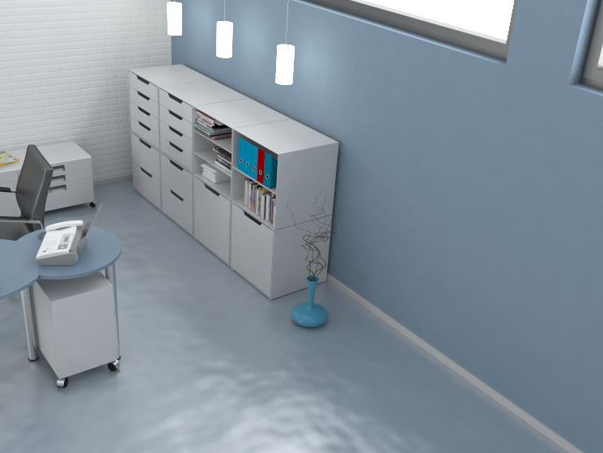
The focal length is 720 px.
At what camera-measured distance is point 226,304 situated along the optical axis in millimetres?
5219

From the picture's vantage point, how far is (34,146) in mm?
5163

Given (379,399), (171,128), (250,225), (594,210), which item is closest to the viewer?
(594,210)

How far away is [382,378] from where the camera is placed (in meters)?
4.55

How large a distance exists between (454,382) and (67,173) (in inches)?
146

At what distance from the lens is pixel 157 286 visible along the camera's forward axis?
5.38 meters

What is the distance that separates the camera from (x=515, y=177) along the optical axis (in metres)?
3.94

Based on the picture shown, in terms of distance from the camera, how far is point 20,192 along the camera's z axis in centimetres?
516

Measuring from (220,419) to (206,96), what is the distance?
276 cm

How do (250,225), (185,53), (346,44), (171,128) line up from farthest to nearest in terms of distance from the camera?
(185,53) → (171,128) → (250,225) → (346,44)

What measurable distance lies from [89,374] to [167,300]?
925 mm

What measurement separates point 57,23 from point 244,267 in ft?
8.72

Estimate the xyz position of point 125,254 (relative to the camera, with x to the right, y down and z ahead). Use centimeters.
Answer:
(-139, 22, 577)

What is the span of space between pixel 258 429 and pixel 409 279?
147 centimetres

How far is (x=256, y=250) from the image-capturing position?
5.31 meters

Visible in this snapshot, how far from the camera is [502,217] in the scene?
4.08 metres

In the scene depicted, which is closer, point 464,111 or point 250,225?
point 464,111

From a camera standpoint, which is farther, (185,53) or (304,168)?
(185,53)

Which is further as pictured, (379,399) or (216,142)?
(216,142)

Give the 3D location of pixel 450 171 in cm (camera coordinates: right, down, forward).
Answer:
(91, -34, 433)

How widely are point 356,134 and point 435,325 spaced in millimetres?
1404

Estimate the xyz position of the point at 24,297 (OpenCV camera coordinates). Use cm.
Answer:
(-162, 41, 431)

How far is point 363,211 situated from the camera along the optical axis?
16.7 feet
